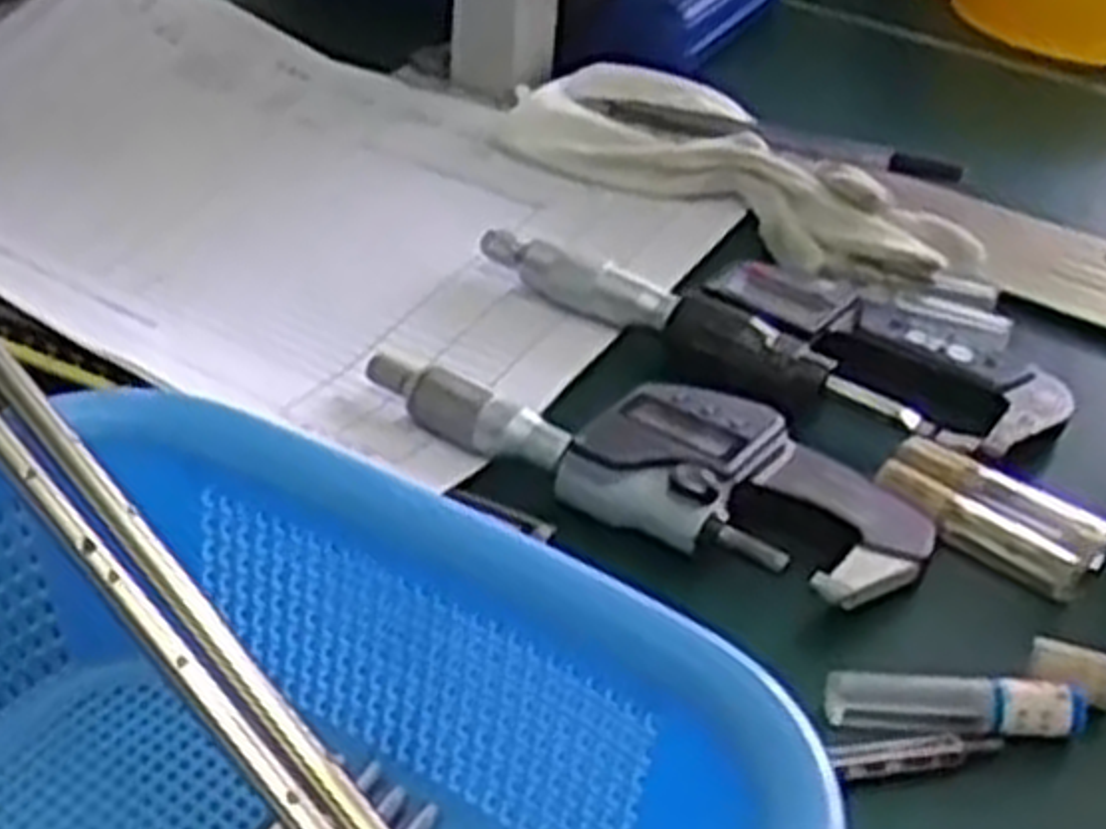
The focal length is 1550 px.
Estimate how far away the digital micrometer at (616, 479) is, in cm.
43.9
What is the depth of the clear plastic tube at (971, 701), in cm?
36.7
